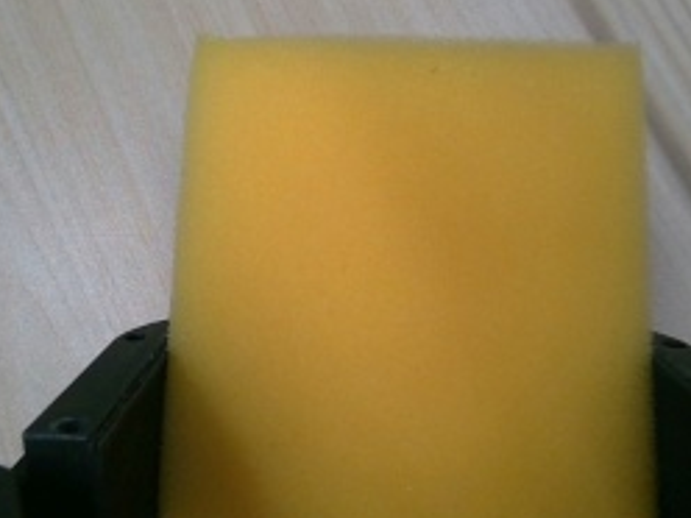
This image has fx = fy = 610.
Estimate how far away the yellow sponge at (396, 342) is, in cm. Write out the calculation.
Physical span ≈ 6.7 cm
Edge pixels: (171, 342), (647, 342)
Span in the image = 647 − 171 = 476 px
Depth = focal length × physical span / span in the image = 610 × 6.7 / 476 = 8.6 cm
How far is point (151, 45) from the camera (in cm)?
15.0
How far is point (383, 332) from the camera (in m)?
0.083
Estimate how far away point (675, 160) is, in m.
0.136
